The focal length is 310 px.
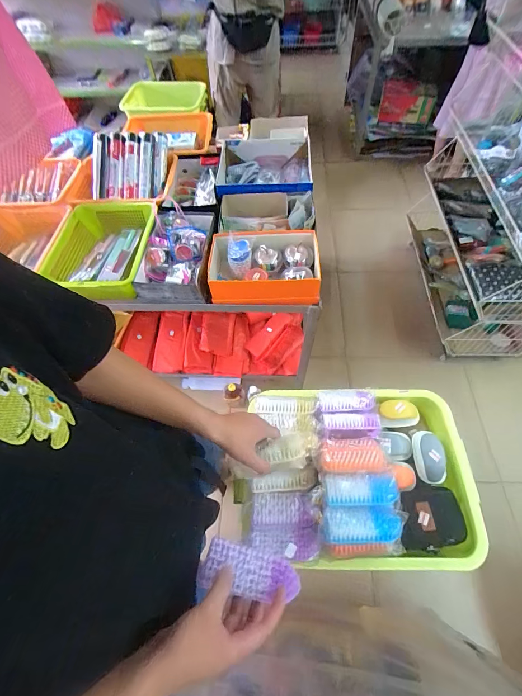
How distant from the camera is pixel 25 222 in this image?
1.103 metres

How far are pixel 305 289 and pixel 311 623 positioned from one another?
103.7 centimetres

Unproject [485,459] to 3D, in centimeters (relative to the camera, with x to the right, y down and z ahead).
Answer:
(102.2, 50.2, 141.4)

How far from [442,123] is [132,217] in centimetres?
224.0

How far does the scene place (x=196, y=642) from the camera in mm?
360

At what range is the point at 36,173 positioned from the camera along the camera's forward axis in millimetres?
1240

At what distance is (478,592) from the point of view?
1307 millimetres

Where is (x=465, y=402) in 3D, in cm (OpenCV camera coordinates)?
(101.6, 26.3, 153.3)

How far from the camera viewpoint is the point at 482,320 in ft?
4.241

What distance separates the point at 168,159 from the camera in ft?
3.917

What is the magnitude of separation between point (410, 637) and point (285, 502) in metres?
0.593

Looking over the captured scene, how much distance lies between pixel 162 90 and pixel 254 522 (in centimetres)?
268.3

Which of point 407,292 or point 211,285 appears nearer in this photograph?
point 211,285

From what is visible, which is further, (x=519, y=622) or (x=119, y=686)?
(x=519, y=622)

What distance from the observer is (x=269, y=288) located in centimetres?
89.1

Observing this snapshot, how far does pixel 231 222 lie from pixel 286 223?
0.601 feet

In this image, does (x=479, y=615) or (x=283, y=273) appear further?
(x=479, y=615)

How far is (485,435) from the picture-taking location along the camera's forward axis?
1.456 meters

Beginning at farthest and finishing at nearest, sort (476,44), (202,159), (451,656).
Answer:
(476,44), (202,159), (451,656)

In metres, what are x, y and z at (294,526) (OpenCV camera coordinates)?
(0.067, 0.356, 0.643)

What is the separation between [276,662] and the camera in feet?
2.380

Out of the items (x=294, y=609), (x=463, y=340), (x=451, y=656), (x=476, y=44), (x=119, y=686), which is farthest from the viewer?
(x=476, y=44)

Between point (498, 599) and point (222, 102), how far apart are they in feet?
10.206
